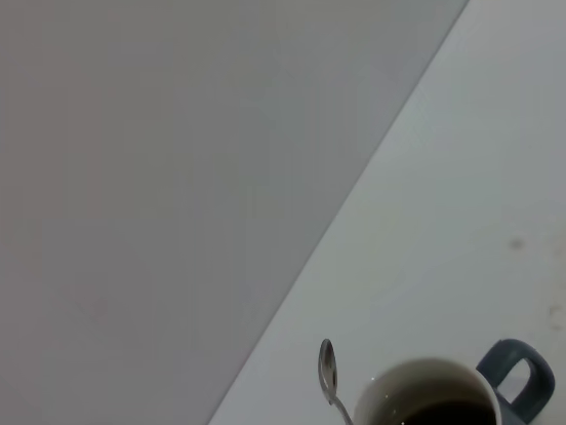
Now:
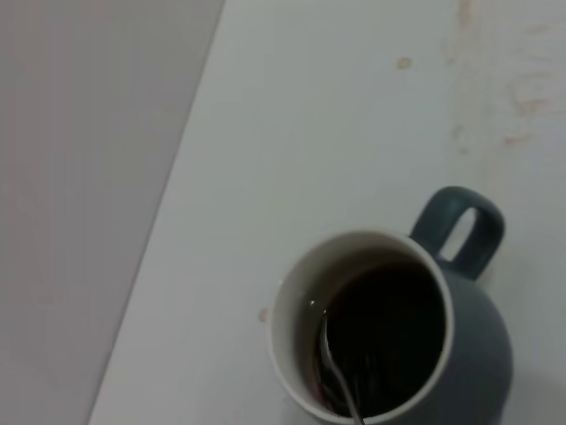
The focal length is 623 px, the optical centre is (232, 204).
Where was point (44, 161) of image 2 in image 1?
[203, 251]
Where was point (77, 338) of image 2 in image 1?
[186, 404]
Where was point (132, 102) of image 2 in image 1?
[277, 223]
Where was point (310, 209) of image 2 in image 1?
[409, 346]
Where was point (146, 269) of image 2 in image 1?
[253, 363]
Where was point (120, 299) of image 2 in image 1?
[226, 383]
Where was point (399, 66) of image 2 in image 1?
[510, 245]
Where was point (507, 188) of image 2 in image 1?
out of view
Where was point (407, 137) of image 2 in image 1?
[507, 305]
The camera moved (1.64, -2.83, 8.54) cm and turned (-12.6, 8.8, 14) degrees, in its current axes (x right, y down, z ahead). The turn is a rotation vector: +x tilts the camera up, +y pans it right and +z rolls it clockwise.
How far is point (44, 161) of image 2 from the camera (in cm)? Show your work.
Match in image 1: (203, 251)
Lens distortion: small
With the camera's turn undone = (203, 251) rotated by (12.6, -8.8, -14) degrees = (101, 132)
Disparity in x = 101 - 44 = 57 px
Pixels from centre = 101 - 232 = -131 px
Depth = (focal length * move right - pixels from centre * move ahead) / disparity = (623 * 1.64 - (-131) * 8.54) / 57 = (1021.72 - (-1118.74)) / 57 = 2140.46 / 57 = 37.6 cm
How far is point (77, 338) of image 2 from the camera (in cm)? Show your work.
Match in image 1: (186, 404)
Lens distortion: small
With the camera's turn undone = (186, 404) rotated by (12.6, -8.8, -14) degrees = (125, 280)
Disparity in y = 280 - 338 = -58 px
Pixels from centre = 280 - 204 = 76 px
Depth = (focal length * move down - pixels from centre * move ahead) / disparity = (623 * (-2.83) - 76 * 8.54) / (-58) = (-1763.09 - 649.04) / (-58) = -2412.13 / (-58) = 41.6 cm
